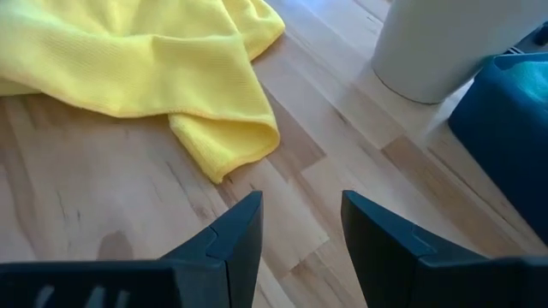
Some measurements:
Query: How far do I need to slide sideways to line up with the yellow towel at 132,58 (inches)? Reply in plain English.
Result: The horizontal offset in the image from the tool tip to the yellow towel at 132,58 is 4.6 in left.
Query: What's the distance from my viewpoint to the yellow towel at 132,58 (inches)? Reply in plain English.
Result: The camera sees the yellow towel at 132,58 at a depth of 7.9 in.
Query: In this camera frame, is the yellow towel at 132,58 above or below where the gripper is pointing, i.e. should it move up or down? Reply in plain English.
Result: In the camera picture, the jaws need to travel toward the yellow towel at 132,58 by going up.
